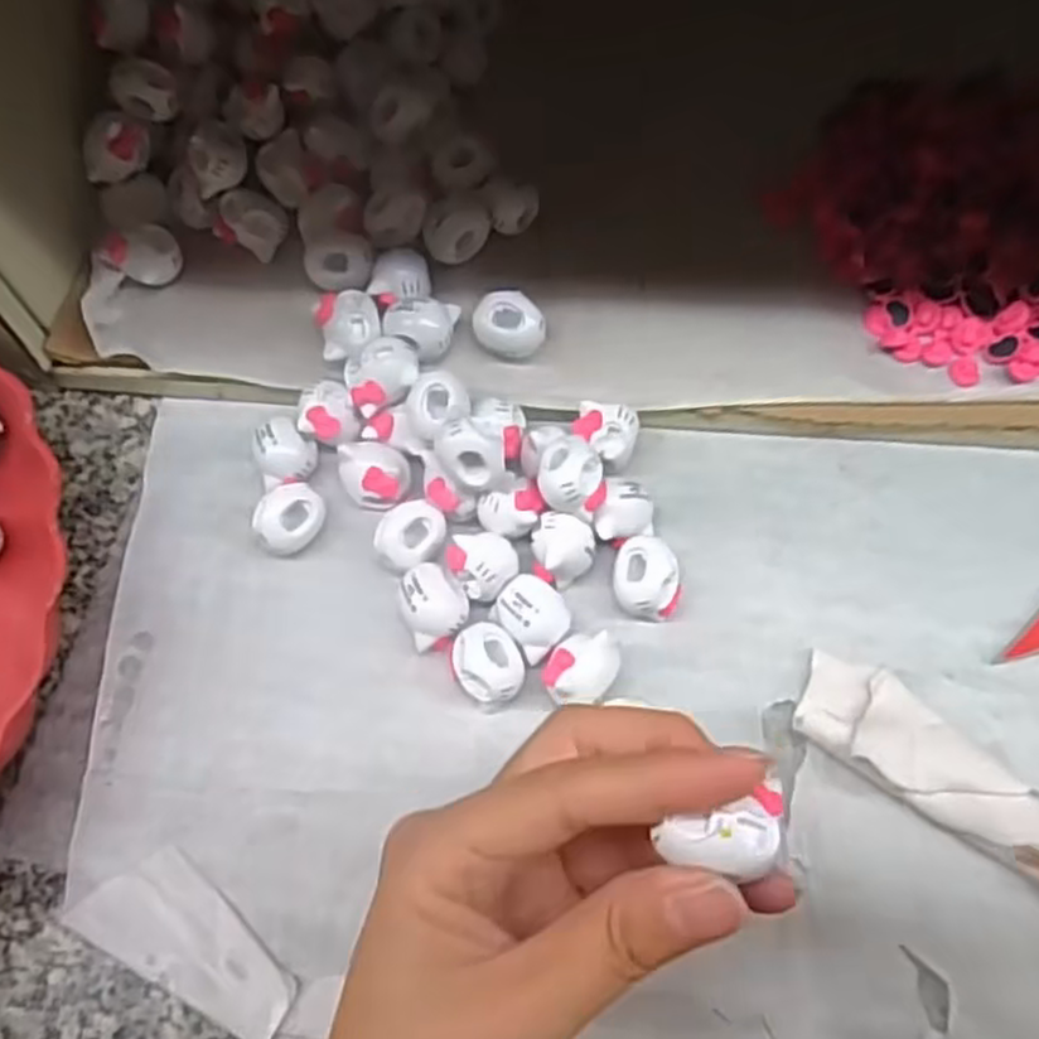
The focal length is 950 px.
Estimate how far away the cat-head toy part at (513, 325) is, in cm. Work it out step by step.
Edge pixels: (472, 325), (546, 325)
Physical size: about 2.7 cm
Size in the image = 546 - 472 = 74 px
Depth = focal length * physical size / size in the image = 950 * 2.7 / 74 = 34.7 cm
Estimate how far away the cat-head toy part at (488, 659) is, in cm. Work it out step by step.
Edge pixels: (488, 621), (488, 708)
Physical size: about 2.7 cm
Size in the image = 708 - 621 = 87 px
Depth = focal length * physical size / size in the image = 950 * 2.7 / 87 = 29.5 cm
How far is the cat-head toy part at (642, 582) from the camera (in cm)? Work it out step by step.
Edge pixels: (646, 535), (646, 619)
Physical size: about 2.8 cm
Size in the image = 619 - 535 = 84 px
Depth = focal length * physical size / size in the image = 950 * 2.8 / 84 = 31.7 cm
